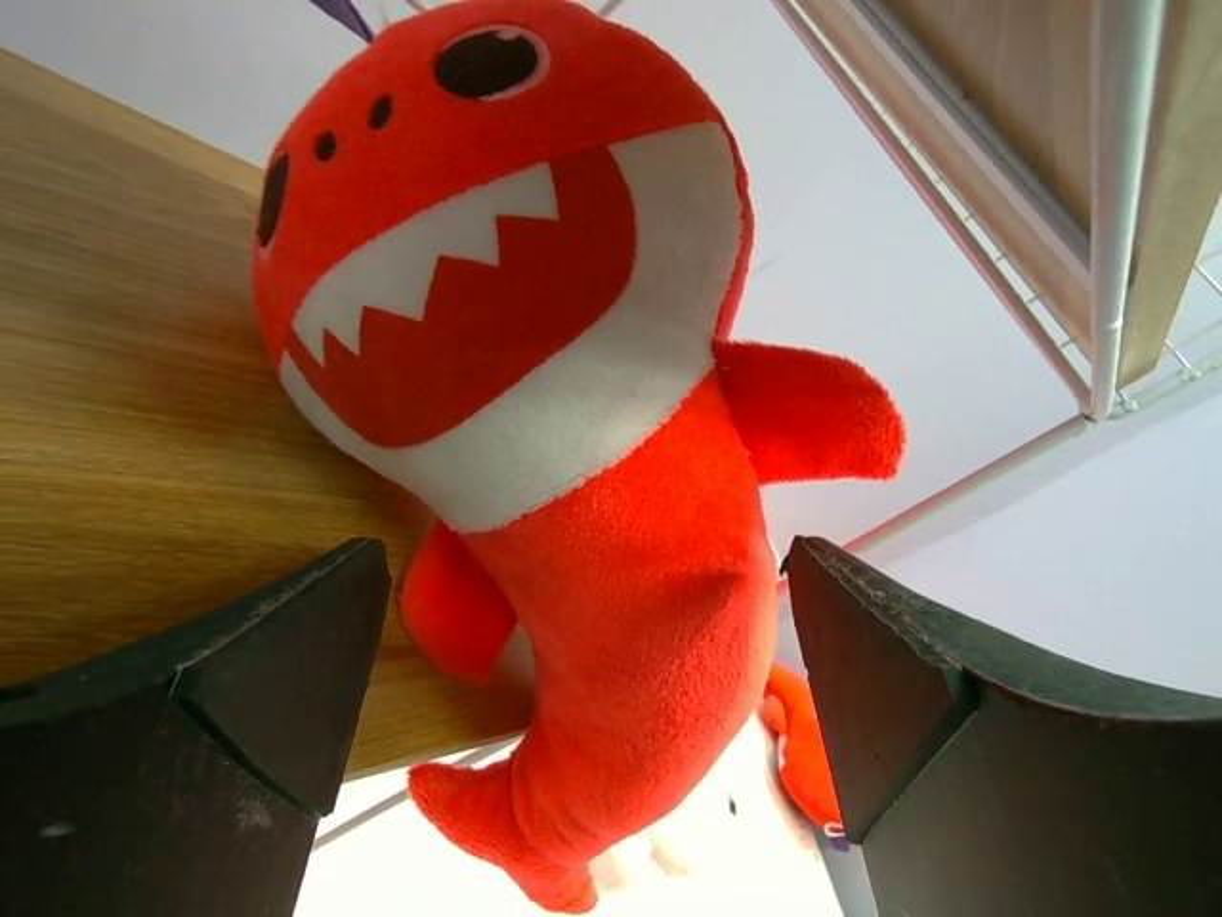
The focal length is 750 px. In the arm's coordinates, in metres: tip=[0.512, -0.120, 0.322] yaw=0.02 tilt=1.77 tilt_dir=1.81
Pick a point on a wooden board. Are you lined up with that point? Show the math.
Wooden board: at (117, 421)
Where the gripper would land if lowered vertically: (587, 550)
Gap right in the image ≈ -0.080 m
Gap up in the image ≈ 0.014 m
Image right, in the arm's axes = (cos(yaw), sin(yaw)) = (cos(0.02), sin(0.02)) = (1.000, 0.020)
Image up, in the arm's axes = (-sin(yaw), cos(yaw)) = (-0.020, 1.000)
Move = gap right · image right + gap up · image up = -0.080 · (1.000, 0.020) + 0.014 · (-0.020, 1.000) = (-0.080, 0.012) m
Goal = tip + move = (0.512, -0.120) + (-0.080, 0.012) = (0.432, -0.108) m
Distance to move = √((-0.080)² + 0.012²) = 0.081 m
Lined up (within 0.02 m)? 0.081 ≥ 0.02, so no
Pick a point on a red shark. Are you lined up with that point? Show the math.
Red shark: at (554, 440)
Where the gripper would land if lowered vertically: (587, 550)
Gap right in the image ≈ -0.021 m
Gap up in the image ≈ 0.004 m
Image right, in the arm's axes = (cos(yaw), sin(yaw)) = (cos(0.02), sin(0.02)) = (1.000, 0.020)
Image up, in the arm's axes = (-sin(yaw), cos(yaw)) = (-0.020, 1.000)
Move = gap right · image right + gap up · image up = -0.021 · (1.000, 0.020) + 0.004 · (-0.020, 1.000) = (-0.021, 0.004) m
Goal = tip + move = (0.512, -0.120) + (-0.021, 0.004) = (0.491, -0.116) m
Distance to move = √((-0.021)² + 0.004²) = 0.021 m
Lined up (within 0.02 m)? 0.021 ≥ 0.02, so no
